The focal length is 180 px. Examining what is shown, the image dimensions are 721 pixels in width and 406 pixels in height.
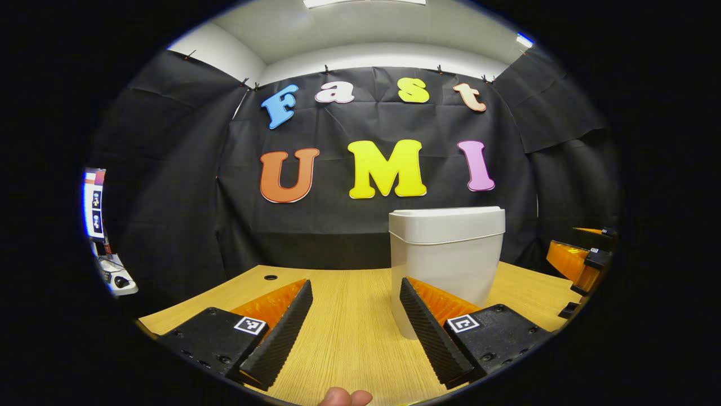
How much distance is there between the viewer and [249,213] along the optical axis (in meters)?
0.731

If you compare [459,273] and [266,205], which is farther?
[266,205]

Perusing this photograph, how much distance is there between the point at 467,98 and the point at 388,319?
1.245m

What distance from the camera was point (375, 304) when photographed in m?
0.381

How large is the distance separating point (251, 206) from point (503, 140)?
1.353m

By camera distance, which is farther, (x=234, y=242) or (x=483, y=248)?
(x=234, y=242)

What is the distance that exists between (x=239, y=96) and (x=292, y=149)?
2.065 ft

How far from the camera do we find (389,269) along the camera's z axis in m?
0.638

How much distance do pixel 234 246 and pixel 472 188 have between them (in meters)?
1.172

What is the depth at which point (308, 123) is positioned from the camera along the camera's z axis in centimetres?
78.9

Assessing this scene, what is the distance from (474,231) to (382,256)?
57.1 cm

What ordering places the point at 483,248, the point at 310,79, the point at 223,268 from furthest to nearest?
the point at 310,79 → the point at 223,268 → the point at 483,248

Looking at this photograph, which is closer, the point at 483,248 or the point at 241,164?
the point at 483,248

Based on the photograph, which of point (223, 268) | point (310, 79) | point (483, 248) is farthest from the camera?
point (310, 79)

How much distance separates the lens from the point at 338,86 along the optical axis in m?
0.800

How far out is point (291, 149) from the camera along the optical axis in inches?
30.76

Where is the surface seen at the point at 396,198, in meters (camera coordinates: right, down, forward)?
(0.164, -0.034, 0.750)

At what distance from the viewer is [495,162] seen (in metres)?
0.699

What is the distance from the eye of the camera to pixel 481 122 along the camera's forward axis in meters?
0.718

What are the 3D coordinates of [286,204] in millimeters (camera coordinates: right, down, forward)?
(-313, -7, 756)

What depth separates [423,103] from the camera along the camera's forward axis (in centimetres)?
78.4

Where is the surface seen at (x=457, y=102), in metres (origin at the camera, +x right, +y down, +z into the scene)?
(0.574, -0.670, 0.753)

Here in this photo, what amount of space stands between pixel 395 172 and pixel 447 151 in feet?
0.949
